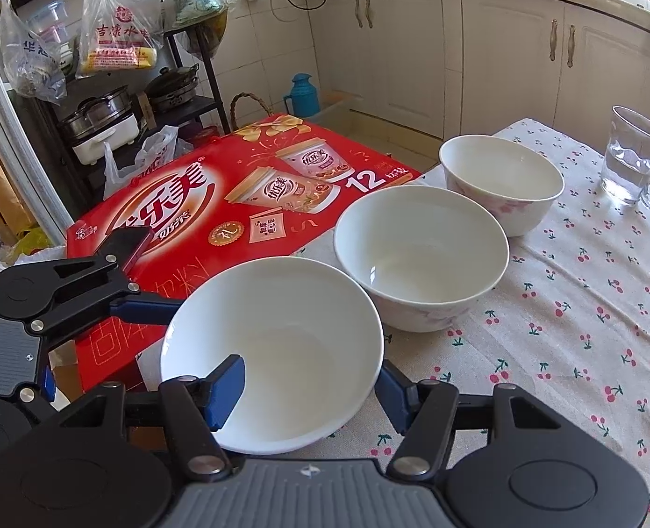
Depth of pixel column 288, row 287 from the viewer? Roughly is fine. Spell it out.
eighteen centimetres
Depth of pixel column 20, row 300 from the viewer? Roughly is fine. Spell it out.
thirteen centimetres
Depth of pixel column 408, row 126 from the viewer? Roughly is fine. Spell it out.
one hundred forty-six centimetres
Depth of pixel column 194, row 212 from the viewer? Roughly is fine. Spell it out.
forty centimetres
